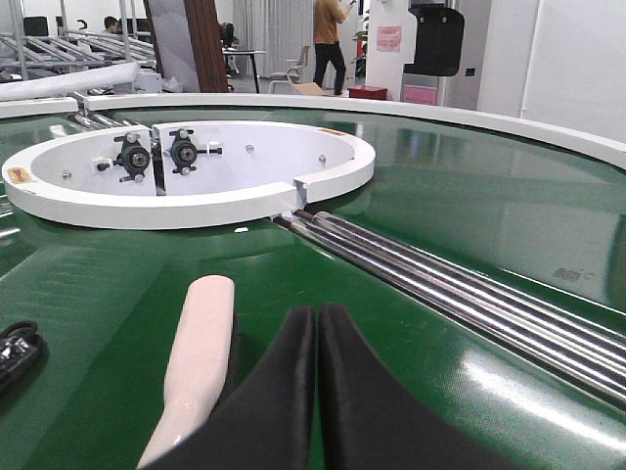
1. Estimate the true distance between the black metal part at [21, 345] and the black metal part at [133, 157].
Roughly 71.0cm
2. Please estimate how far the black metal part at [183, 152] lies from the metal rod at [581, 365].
Roughly 92.2cm
